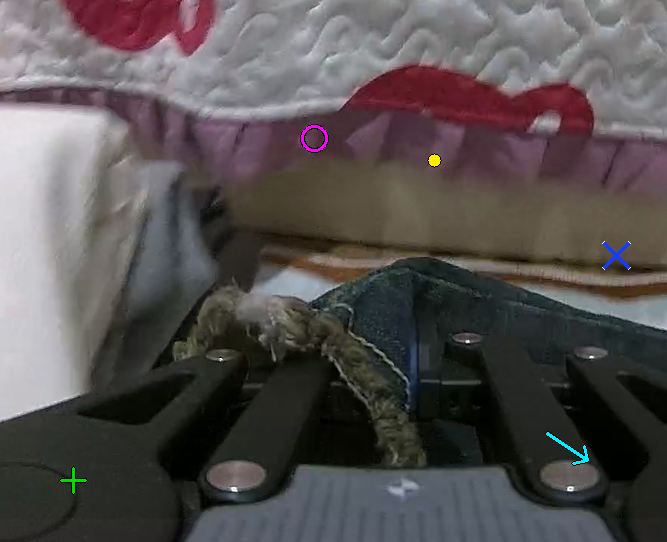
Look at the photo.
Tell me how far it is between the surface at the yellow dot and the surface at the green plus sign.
15.6 in.

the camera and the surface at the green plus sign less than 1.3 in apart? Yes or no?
No.

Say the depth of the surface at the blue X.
17.7 in.

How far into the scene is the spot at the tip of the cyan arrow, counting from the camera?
2.5 in.

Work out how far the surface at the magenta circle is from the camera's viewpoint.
16.7 in.

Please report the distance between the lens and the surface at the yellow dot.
16.8 in.

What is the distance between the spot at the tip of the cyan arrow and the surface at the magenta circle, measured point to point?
15.1 in.

